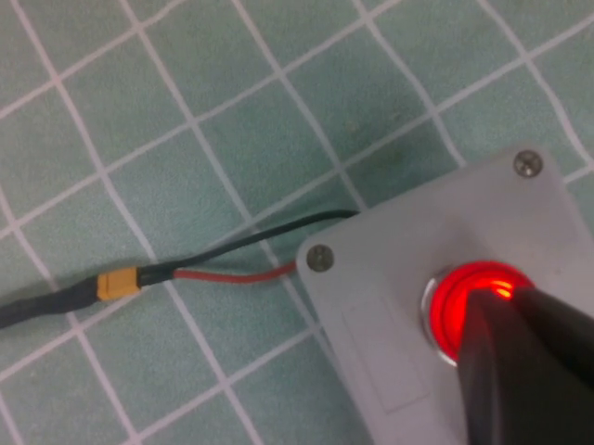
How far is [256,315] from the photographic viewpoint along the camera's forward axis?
0.715ft

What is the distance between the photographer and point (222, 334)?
0.717ft

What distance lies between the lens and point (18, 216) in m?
0.234

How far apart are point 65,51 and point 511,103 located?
184 mm

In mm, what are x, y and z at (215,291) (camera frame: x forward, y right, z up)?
(221, -29, -25)

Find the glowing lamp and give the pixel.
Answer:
(452, 311)

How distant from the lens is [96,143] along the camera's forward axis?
9.21 inches

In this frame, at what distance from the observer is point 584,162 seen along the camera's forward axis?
211mm

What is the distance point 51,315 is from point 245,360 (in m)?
0.081

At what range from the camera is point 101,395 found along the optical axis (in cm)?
22.1

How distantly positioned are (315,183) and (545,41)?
10.4 cm

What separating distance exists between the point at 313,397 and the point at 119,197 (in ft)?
0.364

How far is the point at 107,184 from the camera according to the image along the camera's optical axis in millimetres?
231

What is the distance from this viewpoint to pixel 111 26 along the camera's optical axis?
23.9 centimetres

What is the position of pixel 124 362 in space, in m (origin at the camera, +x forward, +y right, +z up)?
(0.222, -0.065, -0.053)
